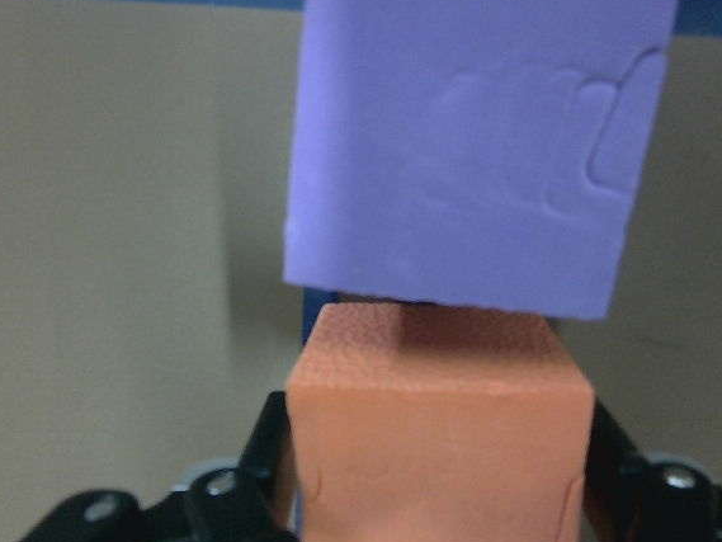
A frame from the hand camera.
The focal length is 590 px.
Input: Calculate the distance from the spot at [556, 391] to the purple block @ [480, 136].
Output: 2.0 inches
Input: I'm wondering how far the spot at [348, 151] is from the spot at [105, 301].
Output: 5.3 inches
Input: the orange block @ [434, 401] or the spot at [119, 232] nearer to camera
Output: the orange block @ [434, 401]
